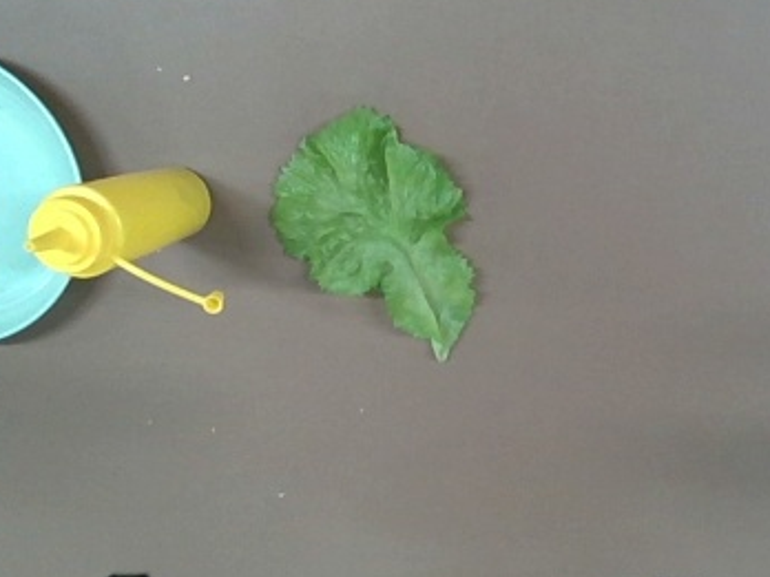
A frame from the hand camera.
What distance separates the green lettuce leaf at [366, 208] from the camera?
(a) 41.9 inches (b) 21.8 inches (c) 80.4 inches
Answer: (b) 21.8 inches
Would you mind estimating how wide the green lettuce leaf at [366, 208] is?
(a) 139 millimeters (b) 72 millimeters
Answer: (a) 139 millimeters
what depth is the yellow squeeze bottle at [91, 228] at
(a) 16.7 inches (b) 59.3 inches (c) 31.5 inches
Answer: (a) 16.7 inches
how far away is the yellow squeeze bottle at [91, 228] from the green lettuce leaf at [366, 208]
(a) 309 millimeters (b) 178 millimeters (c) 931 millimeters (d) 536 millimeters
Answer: (b) 178 millimeters
